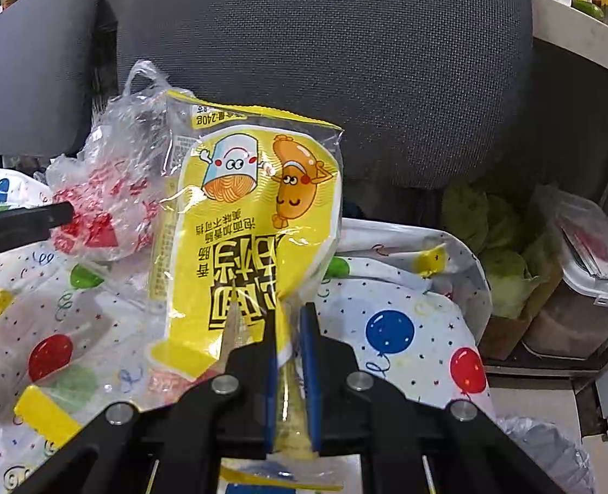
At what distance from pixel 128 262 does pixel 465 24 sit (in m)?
0.36

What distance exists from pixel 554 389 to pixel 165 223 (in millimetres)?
931

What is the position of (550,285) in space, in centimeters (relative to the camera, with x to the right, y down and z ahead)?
(42.1, 6.8, 45.7)

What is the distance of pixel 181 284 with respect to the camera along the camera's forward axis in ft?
0.42

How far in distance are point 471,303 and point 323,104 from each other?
277mm

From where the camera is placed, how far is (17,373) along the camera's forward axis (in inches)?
6.83

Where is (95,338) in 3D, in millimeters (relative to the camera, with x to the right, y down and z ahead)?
(-161, 73, 220)

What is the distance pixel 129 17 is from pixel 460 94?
0.33 m

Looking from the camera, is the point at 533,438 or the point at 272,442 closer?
the point at 272,442

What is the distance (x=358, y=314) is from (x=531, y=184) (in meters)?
0.73

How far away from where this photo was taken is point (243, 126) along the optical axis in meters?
0.15

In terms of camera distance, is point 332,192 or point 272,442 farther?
point 332,192

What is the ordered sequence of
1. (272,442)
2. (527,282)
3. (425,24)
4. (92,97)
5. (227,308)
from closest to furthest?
(272,442), (227,308), (425,24), (92,97), (527,282)

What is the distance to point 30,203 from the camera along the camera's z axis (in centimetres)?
39.2

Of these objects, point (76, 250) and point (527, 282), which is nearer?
point (76, 250)

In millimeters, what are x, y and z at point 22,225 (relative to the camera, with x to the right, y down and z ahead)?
(-162, -11, 143)

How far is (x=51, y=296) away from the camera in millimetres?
241

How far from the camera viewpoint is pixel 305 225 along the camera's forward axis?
0.13 m

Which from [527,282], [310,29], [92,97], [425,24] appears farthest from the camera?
[527,282]

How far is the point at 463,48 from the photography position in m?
0.20

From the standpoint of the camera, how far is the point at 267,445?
0.06 meters

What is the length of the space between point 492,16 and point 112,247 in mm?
372

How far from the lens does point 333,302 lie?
276 mm
